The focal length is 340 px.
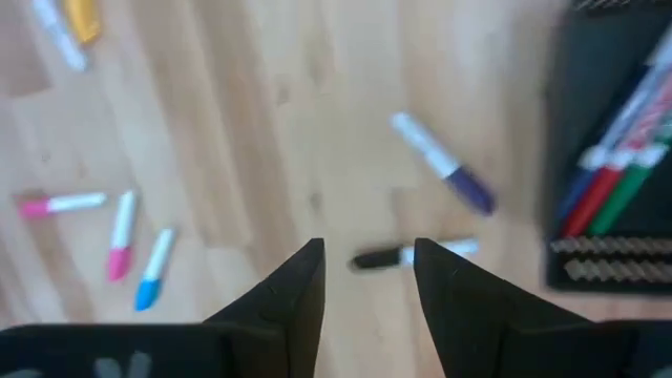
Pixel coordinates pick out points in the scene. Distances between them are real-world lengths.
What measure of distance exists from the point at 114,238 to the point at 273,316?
0.279 m

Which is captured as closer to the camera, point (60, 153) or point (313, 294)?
point (313, 294)

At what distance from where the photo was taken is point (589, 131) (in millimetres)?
199

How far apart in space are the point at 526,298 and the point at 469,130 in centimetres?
16.4

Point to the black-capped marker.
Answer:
(408,253)

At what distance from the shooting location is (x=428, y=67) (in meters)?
0.206

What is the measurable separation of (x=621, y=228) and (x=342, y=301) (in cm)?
18.9

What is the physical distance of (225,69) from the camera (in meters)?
0.230

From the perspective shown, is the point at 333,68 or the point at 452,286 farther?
the point at 333,68

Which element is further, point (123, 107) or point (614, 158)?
point (123, 107)

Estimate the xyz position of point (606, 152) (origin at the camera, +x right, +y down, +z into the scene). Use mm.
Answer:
(152, -21, 190)

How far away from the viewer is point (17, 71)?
0.260 meters

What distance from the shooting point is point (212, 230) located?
266 mm

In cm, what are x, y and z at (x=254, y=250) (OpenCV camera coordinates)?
(-6.4, 4.7, 26.4)

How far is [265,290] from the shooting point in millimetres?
70

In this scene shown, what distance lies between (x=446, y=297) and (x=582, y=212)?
0.552ft

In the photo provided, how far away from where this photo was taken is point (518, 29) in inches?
7.57

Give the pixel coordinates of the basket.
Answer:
(602,158)

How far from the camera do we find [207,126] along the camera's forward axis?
0.799 ft
